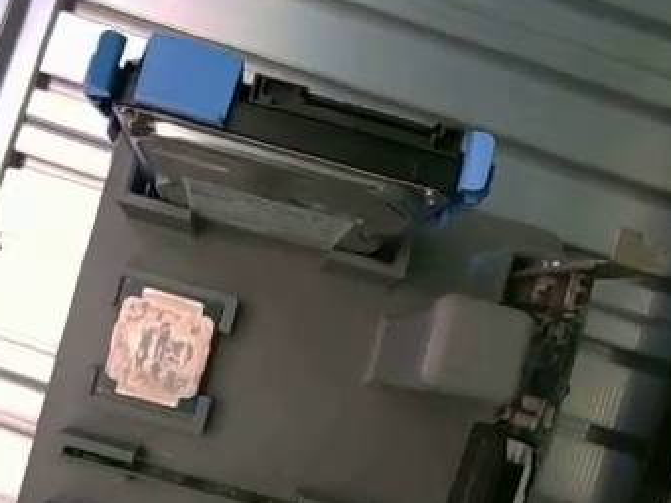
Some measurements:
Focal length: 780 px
- width of the square silver processor chip at (162, 334) in scene: 4.3 cm.
- nearer the camera, the square silver processor chip at (162, 334) or the hard drive at (263, 156): The hard drive.
